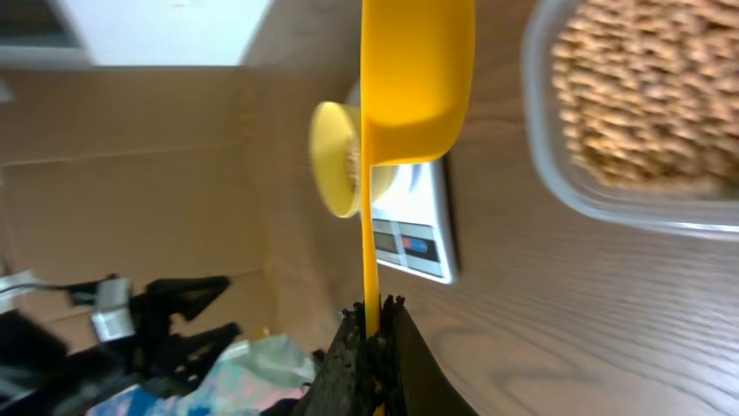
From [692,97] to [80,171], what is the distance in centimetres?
114.2

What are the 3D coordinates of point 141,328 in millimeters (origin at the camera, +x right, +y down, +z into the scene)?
(-226, 123, 374)

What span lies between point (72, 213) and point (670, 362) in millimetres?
1144

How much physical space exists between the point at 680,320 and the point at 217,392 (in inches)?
46.28

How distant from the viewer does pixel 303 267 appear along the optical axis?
83.5 cm

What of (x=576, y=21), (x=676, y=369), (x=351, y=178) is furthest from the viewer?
(x=351, y=178)

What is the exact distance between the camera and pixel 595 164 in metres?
0.181

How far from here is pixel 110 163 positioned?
94.8 centimetres

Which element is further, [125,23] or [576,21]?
[125,23]

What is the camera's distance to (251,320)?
3.696 ft

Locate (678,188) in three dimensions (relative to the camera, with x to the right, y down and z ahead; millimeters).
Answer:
(130, -7, 154)

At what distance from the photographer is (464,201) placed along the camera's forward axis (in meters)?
0.348

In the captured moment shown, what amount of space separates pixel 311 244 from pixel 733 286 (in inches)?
25.41

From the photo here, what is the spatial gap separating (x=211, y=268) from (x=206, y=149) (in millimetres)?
338

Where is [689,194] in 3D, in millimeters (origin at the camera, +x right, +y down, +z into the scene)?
(130, -5, 148)

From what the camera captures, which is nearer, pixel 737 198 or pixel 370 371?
pixel 370 371

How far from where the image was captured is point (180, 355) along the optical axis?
35.8cm

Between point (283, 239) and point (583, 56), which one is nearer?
point (583, 56)

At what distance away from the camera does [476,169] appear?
12.92 inches

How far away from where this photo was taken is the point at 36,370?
0.341 meters

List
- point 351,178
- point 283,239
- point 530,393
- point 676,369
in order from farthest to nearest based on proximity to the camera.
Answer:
point 283,239 > point 351,178 > point 530,393 > point 676,369

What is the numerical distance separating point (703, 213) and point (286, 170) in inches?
29.67

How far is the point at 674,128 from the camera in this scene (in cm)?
15.7
